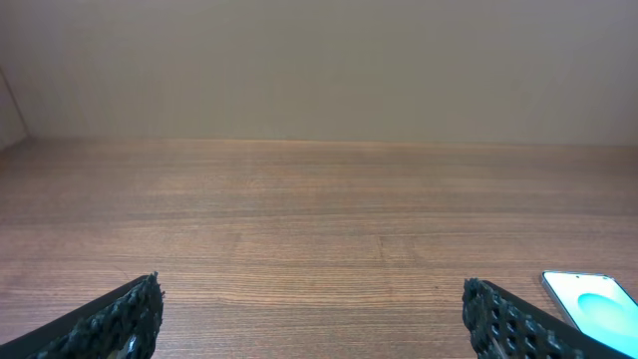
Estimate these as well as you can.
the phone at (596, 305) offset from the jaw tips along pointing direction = 14 cm
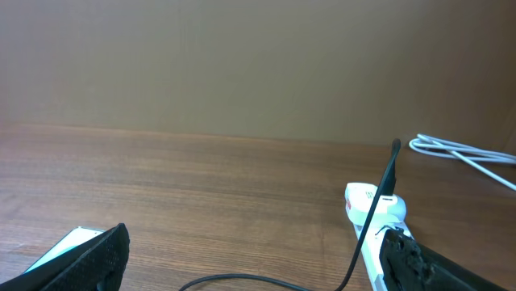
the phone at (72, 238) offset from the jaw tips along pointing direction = 17 cm
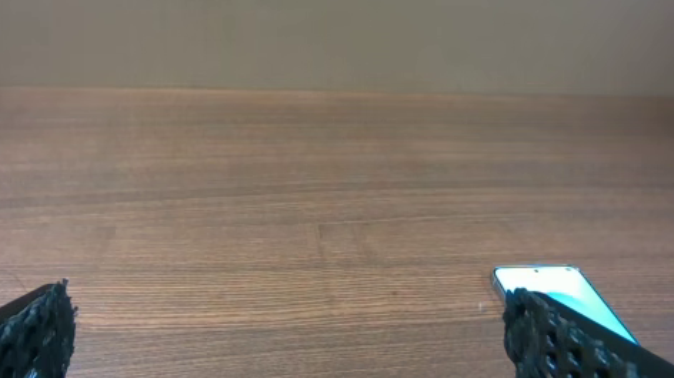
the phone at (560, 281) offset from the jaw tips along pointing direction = 19 cm
